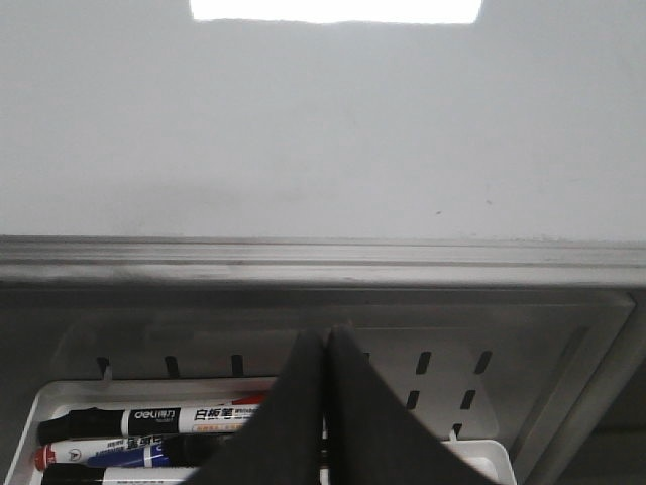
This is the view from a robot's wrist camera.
1. Tell me how to nudge the arm so it's aiming right at the board seen at (x=323, y=130).
It needs 0mm left and 37mm up.
2. Gripper needs to face the perforated grey bracket seen at (x=444, y=379). What's the shift across and up/down?
80mm right and 136mm down, then it's aligned.
3. Moving forward 420mm along where it's aimed, does the hand stay short of the perforated grey bracket seen at (x=444, y=379)? (yes/no)
no
4. For the marker tray seen at (x=61, y=399), what's the left/right correction for the gripper?
Just about 163mm left.
5. What's the forward offset of the marker tray seen at (x=61, y=399) from the fingertips along the tool axis?
It's 156mm.
6. Guess how far the board seen at (x=323, y=130) is from the lens.
It's roughly 211mm from the lens.
